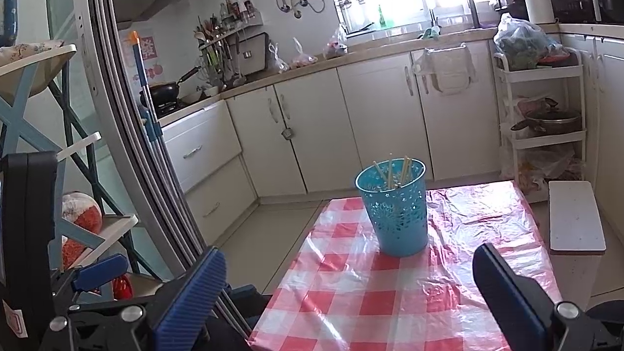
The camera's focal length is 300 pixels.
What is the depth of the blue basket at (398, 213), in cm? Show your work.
True span ≈ 10.9 cm
Opposite edges: (367, 214), (426, 205)
Apparent span = √((426 - 367)² + (214 - 205)²) = 60 px
Distance = focal length × true span / apparent span = 300 × 10.9 / 60 = 54.5 cm
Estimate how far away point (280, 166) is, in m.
1.773
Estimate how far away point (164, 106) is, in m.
1.527
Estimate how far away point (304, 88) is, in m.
1.533
